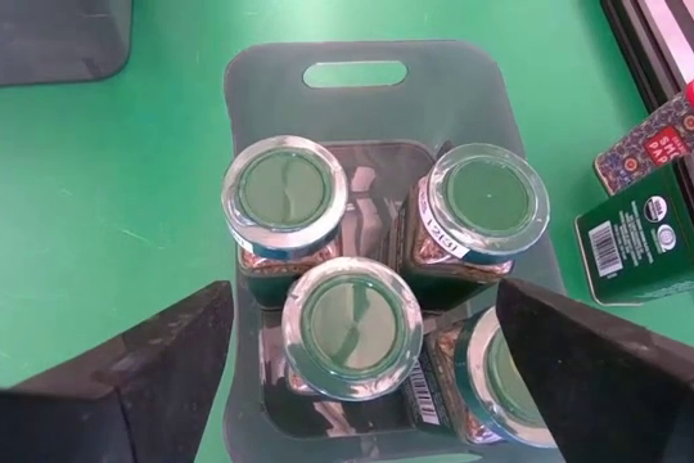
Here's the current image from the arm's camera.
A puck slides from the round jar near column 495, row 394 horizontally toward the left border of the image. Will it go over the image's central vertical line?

Yes.

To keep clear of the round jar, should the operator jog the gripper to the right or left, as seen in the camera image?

Left.

